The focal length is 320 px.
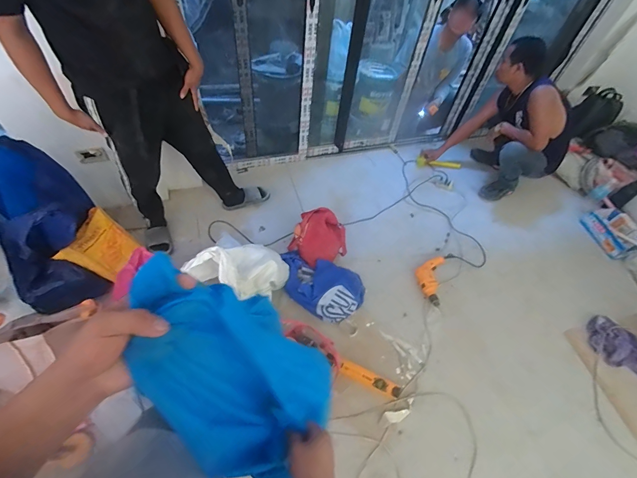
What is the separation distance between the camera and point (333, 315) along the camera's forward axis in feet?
4.73

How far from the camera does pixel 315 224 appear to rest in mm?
1554

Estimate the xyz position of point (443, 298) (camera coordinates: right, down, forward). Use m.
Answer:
(0.620, 0.295, 1.596)

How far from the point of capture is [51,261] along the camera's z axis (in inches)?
50.04

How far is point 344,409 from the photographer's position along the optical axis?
1258 millimetres

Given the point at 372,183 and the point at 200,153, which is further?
the point at 372,183

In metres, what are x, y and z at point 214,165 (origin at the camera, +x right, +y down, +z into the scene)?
(-0.496, -0.353, 1.539)

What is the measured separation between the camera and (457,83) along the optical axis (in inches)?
88.37

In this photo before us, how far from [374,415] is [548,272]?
3.871 feet

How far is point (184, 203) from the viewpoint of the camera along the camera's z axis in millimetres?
1776

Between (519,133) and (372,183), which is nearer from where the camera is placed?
(519,133)

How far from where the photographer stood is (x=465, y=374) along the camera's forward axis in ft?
4.49

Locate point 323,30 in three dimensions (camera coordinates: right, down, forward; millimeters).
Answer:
(22, -1038, 1602)

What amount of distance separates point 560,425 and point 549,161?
1326mm

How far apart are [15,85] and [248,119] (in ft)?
3.16

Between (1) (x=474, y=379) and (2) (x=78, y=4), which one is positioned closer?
(2) (x=78, y=4)

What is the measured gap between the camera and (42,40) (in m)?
0.87

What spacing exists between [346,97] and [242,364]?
184.2 centimetres

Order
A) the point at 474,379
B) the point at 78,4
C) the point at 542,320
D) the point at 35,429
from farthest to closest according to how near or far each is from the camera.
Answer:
the point at 542,320 → the point at 474,379 → the point at 78,4 → the point at 35,429

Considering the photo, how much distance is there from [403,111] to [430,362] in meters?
1.65

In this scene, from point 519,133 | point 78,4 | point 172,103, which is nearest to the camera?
point 78,4

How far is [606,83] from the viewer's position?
2.02 m

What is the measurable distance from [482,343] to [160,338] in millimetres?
1480
